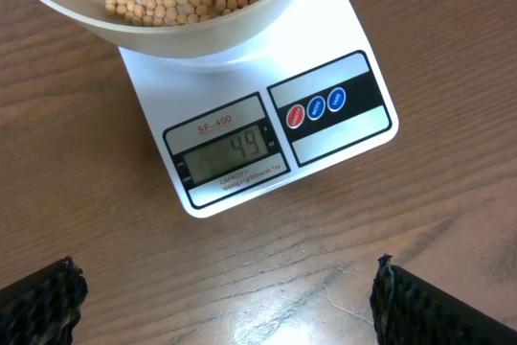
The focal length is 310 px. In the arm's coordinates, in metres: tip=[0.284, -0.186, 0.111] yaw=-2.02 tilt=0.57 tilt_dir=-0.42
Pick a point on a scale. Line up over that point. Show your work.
Scale: pixel (264, 110)
Spot straight below the gripper: (231, 241)
Offset right in the picture ≈ 0.020 m
Offset up in the picture ≈ 0.085 m
Picture right, in the arm's axes = (cos(yaw), sin(yaw)) = (cos(-2.02), sin(-2.02)) = (-0.434, -0.901)
Picture up, in the arm's axes = (-sin(yaw), cos(yaw)) = (0.901, -0.434)
Move = offset right × picture right + offset up × picture up = 0.020 × (-0.434, -0.901) + 0.085 × (0.901, -0.434) = (0.068, -0.055) m
New position = tip + move = (0.284, -0.186) + (0.068, -0.055) = (0.352, -0.241) m
Distance to move = √(0.068² + (-0.055)²) = 0.087 m
Lined up before moving (within 0.02 m)? 0.087 ≥ 0.02, so no
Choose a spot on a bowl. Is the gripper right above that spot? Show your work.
Bowl: pixel (196, 39)
Spot straight below the gripper: (231, 241)
Offset right in the picture ≈ -0.015 m
Offset up in the picture ≈ 0.093 m
Picture right, in the arm's axes = (cos(yaw), sin(yaw)) = (cos(-2.02), sin(-2.02)) = (-0.434, -0.901)
Picture up, in the arm's axes = (-sin(yaw), cos(yaw)) = (0.901, -0.434)
Move = offset right × picture right + offset up × picture up = -0.015 × (-0.434, -0.901) + 0.093 × (0.901, -0.434) = (0.090, -0.027) m
New position = tip + move = (0.284, -0.186) + (0.090, -0.027) = (0.374, -0.213) m
Distance to move = √(0.090² + (-0.027)²) = 0.094 m
Lined up (within 0.02 m)? 0.094 ≥ 0.02, so no
